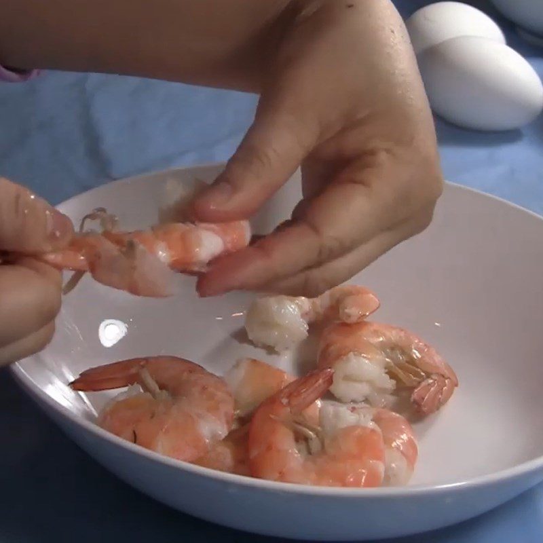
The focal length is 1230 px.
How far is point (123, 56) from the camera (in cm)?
58.9
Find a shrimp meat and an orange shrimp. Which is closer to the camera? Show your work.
Shrimp meat: pixel (385, 366), depth ~ 52.3 cm
Orange shrimp: pixel (147, 253), depth ~ 43.0 cm
Comparison: 43.0 < 52.3
Closer: orange shrimp
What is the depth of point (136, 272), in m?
0.431
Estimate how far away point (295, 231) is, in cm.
46.3
